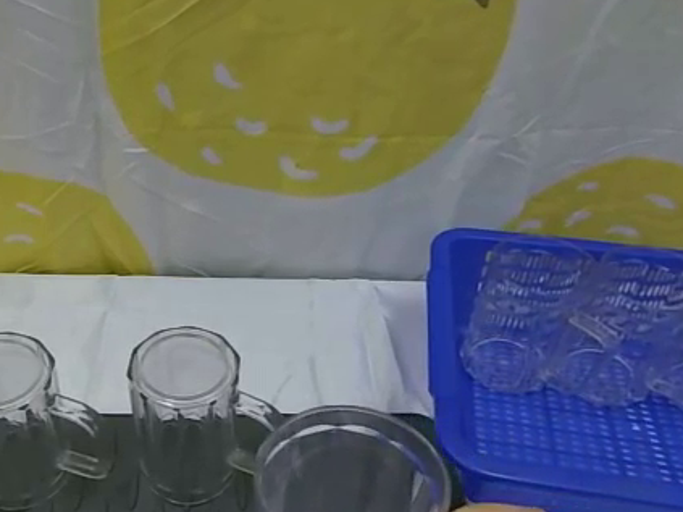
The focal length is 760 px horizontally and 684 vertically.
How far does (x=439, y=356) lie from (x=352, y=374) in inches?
4.93

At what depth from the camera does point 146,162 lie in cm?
65.9

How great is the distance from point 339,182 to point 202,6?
215 millimetres

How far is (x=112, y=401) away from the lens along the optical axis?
60.8 centimetres

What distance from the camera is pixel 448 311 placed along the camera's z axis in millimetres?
596

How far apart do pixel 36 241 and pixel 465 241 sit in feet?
1.301

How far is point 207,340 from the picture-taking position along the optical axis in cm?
51.4

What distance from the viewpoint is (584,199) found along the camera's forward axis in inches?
30.30

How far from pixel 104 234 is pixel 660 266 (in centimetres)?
48.1

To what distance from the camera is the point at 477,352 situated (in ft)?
2.220

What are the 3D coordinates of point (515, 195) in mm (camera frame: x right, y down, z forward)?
(157, -63, 738)

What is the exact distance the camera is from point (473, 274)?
0.657 m

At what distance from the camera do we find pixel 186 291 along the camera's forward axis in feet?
2.479

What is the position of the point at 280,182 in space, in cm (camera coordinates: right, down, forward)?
(-5.5, -7.4, 68.1)

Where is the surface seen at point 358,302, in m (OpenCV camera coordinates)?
(0.014, 0.049, 0.740)

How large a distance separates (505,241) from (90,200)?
37.0 cm

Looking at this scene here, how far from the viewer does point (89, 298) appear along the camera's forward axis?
70.6 centimetres

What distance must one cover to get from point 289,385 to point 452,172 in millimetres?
253
